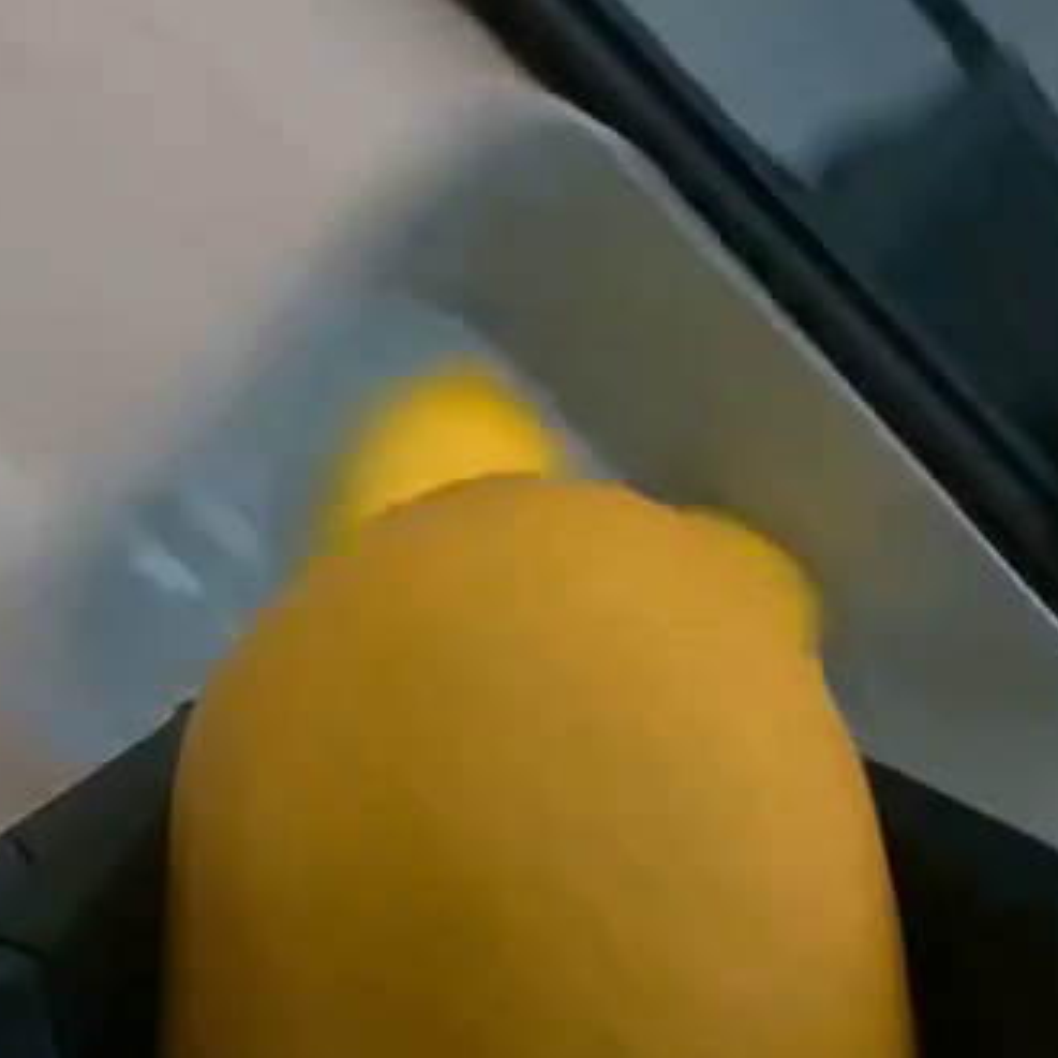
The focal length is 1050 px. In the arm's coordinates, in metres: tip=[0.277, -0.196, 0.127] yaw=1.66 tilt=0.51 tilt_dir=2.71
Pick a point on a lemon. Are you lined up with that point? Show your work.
Lemon: at (532, 808)
Going straight down, the gripper lands at: (520, 751)
Gap right in the image ≈ -0.016 m
Gap up in the image ≈ 0.000 m
Image right, in the arm's axes = (cos(yaw), sin(yaw)) = (cos(1.66), sin(1.66)) = (-0.089, 0.996)
Image up, in the arm's axes = (-sin(yaw), cos(yaw)) = (-0.996, -0.089)
Move = gap right · image right + gap up · image up = -0.016 · (-0.089, 0.996) + 0.000 · (-0.996, -0.089) = (0.001, -0.016) m
Goal = tip + move = (0.277, -0.196) + (0.001, -0.016) = (0.278, -0.212) m
Distance to move = √(0.001² + (-0.016)²) = 0.016 m
Lined up (within 0.02 m)? 0.016 < 0.02, so yes
